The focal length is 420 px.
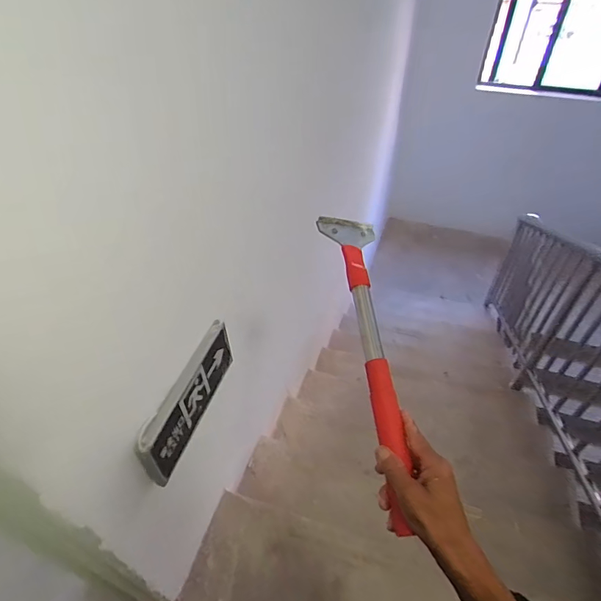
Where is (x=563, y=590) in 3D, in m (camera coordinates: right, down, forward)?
(0.750, 0.828, 1.206)

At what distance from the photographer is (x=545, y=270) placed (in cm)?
201.9

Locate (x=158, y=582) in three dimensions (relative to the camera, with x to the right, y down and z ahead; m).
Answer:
(-0.367, 0.727, 1.090)

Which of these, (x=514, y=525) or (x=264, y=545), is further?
(x=514, y=525)

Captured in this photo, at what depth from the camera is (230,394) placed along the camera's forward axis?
1.438 meters

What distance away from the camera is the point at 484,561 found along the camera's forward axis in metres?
0.363

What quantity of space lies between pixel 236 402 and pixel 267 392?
0.189 metres

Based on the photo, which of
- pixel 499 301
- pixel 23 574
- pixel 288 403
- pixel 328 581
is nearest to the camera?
pixel 328 581

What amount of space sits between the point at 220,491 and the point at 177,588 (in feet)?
0.840

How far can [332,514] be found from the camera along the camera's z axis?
1195 mm

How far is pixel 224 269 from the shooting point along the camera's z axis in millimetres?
1561

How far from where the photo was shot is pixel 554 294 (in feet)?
6.710

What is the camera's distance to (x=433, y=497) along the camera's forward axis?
37.7 centimetres

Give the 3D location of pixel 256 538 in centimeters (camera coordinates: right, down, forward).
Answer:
(-12.1, 64.7, 114.9)

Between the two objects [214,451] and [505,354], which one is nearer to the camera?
[214,451]

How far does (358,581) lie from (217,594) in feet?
1.192

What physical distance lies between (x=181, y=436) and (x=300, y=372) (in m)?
1.051

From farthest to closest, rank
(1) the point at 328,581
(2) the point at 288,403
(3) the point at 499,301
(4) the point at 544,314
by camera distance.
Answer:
(3) the point at 499,301
(4) the point at 544,314
(2) the point at 288,403
(1) the point at 328,581

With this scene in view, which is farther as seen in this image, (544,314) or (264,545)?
(544,314)

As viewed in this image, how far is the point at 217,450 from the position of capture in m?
1.309

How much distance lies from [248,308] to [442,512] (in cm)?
126.4

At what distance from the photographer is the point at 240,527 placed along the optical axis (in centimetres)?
116.9

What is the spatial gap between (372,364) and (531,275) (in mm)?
2085
